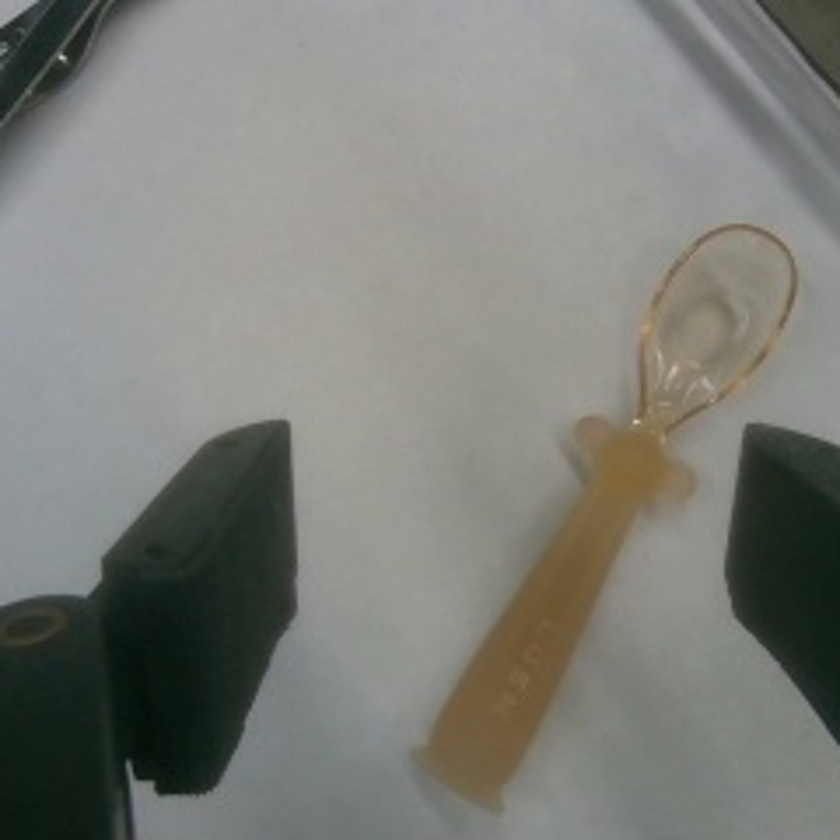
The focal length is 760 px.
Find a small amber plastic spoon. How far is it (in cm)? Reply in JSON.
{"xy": [610, 526], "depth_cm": 15.4}
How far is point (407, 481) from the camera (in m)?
0.168
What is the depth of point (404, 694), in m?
0.159
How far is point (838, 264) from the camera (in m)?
0.176
